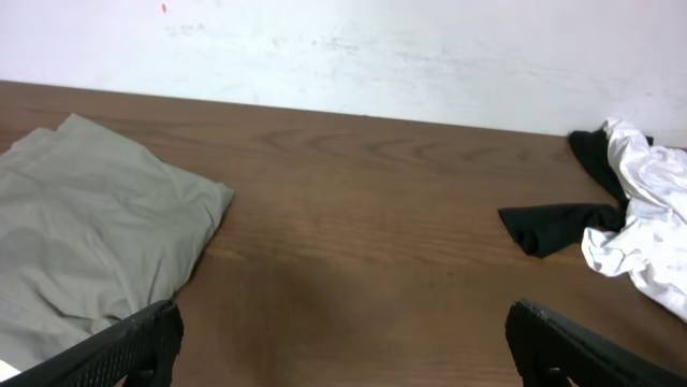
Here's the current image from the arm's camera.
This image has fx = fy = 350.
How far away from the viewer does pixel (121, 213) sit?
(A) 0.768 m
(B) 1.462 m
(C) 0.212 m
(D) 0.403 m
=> D
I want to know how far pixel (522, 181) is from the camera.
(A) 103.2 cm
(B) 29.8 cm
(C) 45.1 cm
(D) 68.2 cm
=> D
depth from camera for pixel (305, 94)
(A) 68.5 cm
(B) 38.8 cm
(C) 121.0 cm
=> A
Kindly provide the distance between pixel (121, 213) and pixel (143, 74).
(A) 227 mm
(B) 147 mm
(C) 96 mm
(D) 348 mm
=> D
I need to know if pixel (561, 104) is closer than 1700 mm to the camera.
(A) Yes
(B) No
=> A
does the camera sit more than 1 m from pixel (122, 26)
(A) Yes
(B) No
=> B
